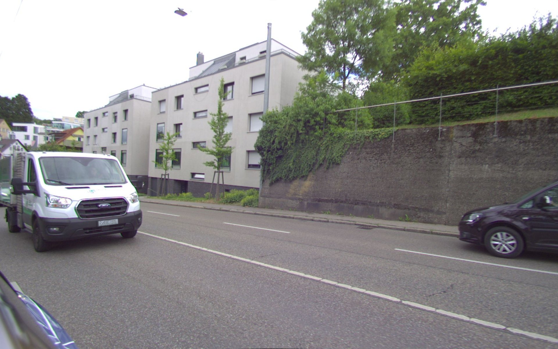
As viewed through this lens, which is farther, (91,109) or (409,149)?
(91,109)

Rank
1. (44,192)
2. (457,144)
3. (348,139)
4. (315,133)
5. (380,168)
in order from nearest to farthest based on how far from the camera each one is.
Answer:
1. (44,192)
2. (457,144)
3. (380,168)
4. (348,139)
5. (315,133)

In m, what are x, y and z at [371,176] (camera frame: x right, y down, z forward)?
(3.88, 0.14, 11.63)

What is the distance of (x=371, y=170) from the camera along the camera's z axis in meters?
11.7

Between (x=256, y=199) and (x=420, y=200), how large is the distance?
8958 mm

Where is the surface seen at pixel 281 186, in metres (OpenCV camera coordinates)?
(0.36, 0.64, 14.68)

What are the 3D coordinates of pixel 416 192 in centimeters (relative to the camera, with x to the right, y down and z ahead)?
(511, 68, 1042)

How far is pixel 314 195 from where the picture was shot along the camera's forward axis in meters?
13.3

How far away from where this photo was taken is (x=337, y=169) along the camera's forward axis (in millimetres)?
12716

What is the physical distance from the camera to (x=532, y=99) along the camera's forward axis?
10.8 meters

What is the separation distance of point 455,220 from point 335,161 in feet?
16.5

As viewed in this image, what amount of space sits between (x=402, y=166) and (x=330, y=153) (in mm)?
3152

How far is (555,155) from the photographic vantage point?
26.7 feet

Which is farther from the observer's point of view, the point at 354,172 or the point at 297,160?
the point at 297,160

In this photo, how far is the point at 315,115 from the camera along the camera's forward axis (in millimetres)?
14048

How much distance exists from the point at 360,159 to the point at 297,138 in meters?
3.37

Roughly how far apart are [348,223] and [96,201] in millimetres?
7808

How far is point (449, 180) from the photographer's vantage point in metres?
9.83

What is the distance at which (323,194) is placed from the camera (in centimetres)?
1299

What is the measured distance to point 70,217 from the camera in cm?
656

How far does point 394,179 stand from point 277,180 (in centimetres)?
583

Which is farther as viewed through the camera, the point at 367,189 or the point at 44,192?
the point at 367,189

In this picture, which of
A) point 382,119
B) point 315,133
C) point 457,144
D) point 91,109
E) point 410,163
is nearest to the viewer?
point 457,144
